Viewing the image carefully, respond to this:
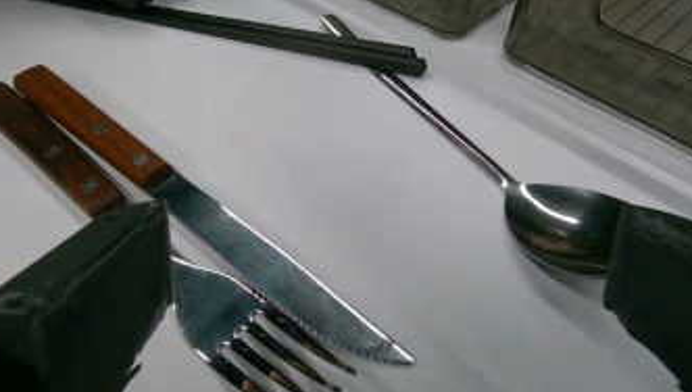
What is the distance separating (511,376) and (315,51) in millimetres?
160

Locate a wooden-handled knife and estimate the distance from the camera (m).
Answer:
[244,253], 0.149 m

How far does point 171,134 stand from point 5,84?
0.079 metres

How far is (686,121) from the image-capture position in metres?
0.168

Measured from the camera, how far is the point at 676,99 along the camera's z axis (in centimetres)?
16.6

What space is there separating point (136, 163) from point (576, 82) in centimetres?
18.0

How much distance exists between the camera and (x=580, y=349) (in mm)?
129

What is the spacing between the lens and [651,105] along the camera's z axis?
17.4 centimetres

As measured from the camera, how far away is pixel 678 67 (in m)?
0.159

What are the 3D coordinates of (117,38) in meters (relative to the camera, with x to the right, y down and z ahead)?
(-0.120, -0.083, 0.233)

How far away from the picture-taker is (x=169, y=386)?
12.5 cm

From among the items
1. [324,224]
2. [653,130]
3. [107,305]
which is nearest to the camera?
[107,305]

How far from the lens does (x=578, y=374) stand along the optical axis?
12.5cm

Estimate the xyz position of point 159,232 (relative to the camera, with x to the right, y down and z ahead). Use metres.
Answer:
(-0.032, 0.006, 0.078)

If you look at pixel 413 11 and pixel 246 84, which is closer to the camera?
pixel 246 84

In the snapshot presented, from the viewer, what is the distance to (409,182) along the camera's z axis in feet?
0.551

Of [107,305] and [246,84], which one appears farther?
[246,84]

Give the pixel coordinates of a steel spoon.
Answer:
[570,224]

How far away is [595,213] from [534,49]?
0.094 metres
